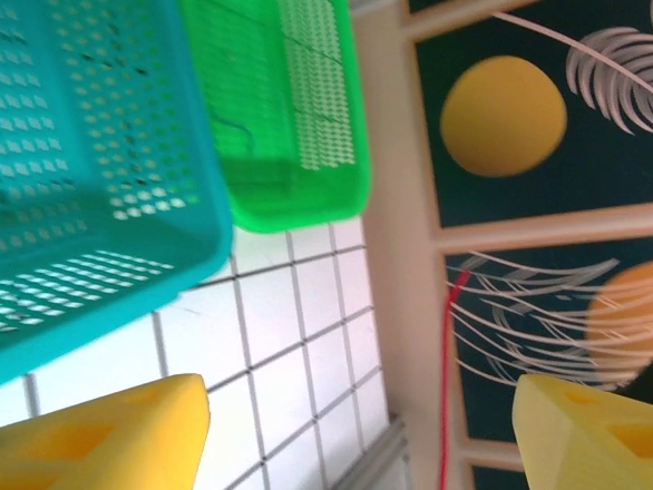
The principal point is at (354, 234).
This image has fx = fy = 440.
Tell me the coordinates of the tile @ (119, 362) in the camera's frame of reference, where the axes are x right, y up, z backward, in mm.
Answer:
(-185, -101, -346)
